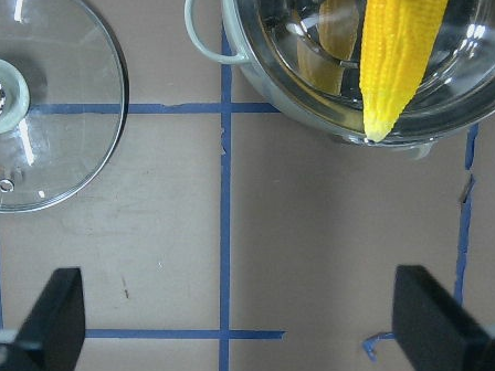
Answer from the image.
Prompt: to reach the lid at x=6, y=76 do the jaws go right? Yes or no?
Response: no

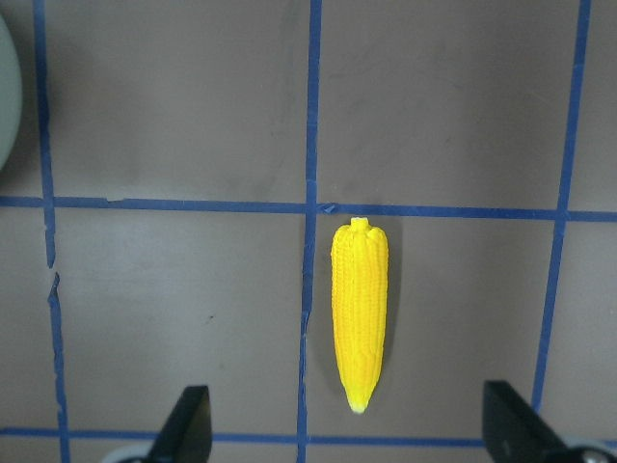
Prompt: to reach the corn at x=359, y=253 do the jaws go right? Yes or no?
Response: yes

